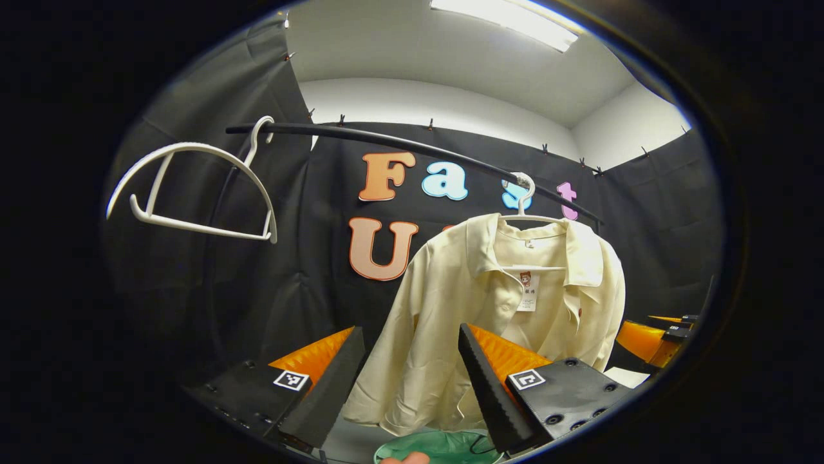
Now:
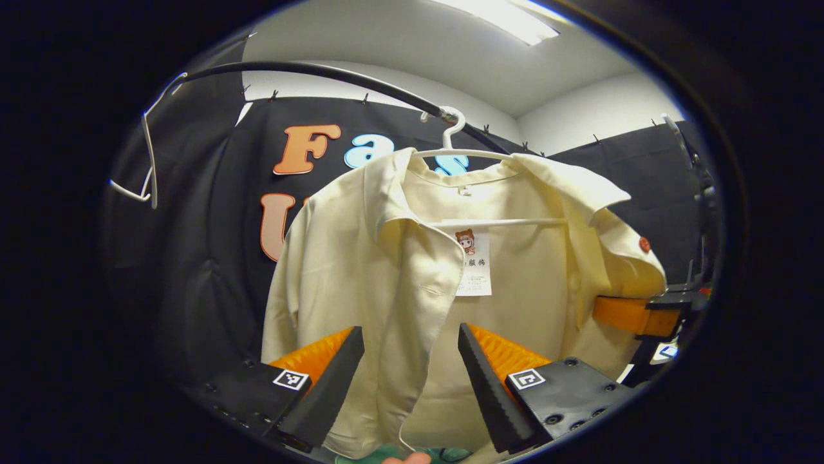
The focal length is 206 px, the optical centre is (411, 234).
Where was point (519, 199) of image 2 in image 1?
[562, 251]
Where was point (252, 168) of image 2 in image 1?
[336, 193]
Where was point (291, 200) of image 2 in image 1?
[378, 224]
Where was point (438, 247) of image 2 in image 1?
[510, 284]
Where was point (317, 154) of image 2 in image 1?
[397, 182]
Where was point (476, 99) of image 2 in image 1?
[529, 111]
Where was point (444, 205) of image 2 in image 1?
[516, 254]
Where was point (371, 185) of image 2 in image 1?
[472, 241]
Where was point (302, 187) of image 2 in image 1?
[387, 213]
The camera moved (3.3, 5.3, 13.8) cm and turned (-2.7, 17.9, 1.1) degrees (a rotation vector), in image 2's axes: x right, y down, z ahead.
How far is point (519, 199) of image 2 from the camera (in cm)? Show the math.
Same point in image 1: (562, 251)
Lens distortion: too large to triangulate
Depth ≈ 19.4 cm
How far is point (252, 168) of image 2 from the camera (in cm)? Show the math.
Same point in image 1: (336, 193)
Lens distortion: too large to triangulate
Depth ≈ 65.7 cm
